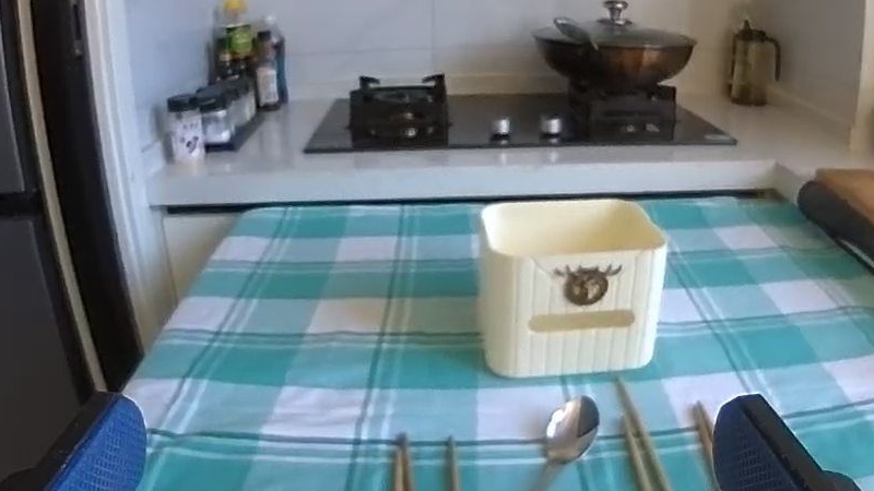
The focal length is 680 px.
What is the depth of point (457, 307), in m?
0.735
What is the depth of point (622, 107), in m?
1.222
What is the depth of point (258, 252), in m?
0.885
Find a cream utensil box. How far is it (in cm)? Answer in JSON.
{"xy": [569, 271], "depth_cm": 56.1}
